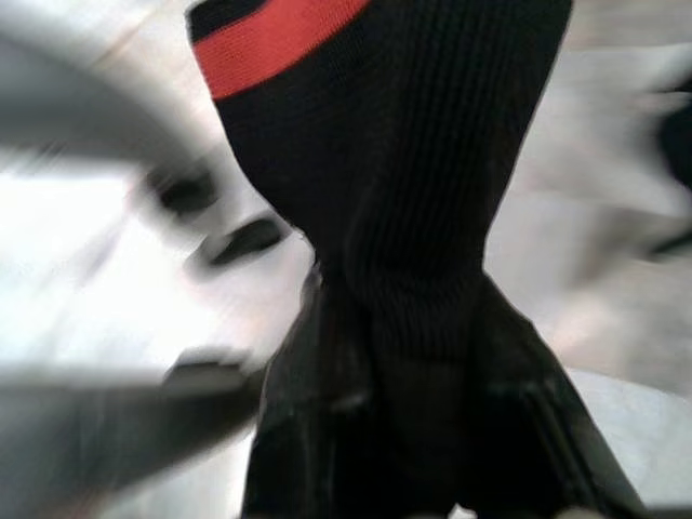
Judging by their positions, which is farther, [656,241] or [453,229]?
[656,241]

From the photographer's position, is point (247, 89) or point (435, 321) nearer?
point (435, 321)

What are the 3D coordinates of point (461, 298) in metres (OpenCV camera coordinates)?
(0.016, 0.006, 0.063)

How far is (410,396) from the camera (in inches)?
2.39

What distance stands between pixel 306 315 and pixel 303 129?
0.039 meters

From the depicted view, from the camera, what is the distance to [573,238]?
843mm

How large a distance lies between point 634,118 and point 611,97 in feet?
0.199

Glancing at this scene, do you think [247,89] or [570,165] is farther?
[570,165]

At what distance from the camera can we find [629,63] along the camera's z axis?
89.0 centimetres

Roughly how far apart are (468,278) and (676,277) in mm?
976

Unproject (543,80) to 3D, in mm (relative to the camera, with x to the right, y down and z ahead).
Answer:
(28, -25, 63)

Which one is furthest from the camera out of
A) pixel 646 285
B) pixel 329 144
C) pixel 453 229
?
pixel 646 285

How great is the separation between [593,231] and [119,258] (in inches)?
37.60

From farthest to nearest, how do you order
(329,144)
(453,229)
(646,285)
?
1. (646,285)
2. (329,144)
3. (453,229)

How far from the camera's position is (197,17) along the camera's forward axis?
97mm

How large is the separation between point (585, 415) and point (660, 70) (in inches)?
43.11

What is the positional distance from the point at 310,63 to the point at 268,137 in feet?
0.060

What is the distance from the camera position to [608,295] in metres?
0.823

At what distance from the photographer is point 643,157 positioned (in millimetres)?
862

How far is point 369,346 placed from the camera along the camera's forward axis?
0.062 metres

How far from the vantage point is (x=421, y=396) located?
2.38 inches

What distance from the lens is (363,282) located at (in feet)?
0.207

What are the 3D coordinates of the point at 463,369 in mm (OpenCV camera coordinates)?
(16, 16, 61)
